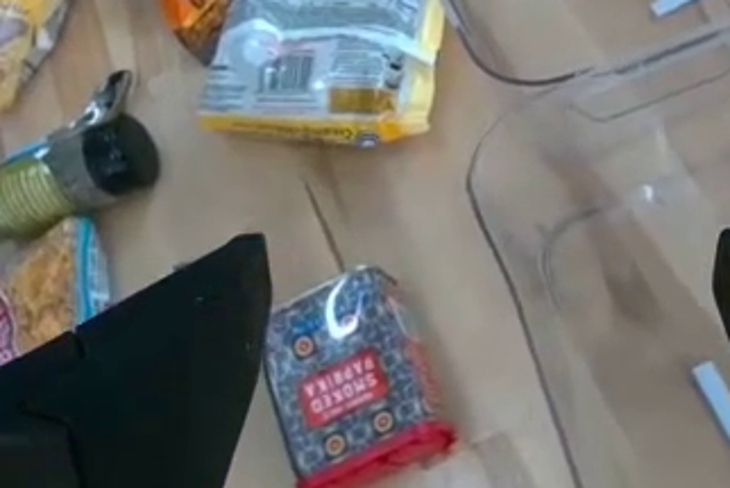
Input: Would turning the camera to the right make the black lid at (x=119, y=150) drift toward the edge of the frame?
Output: yes
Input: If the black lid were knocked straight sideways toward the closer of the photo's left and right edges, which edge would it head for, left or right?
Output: left
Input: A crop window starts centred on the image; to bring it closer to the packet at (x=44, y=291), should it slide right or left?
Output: left
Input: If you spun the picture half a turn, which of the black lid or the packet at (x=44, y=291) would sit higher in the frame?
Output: the packet
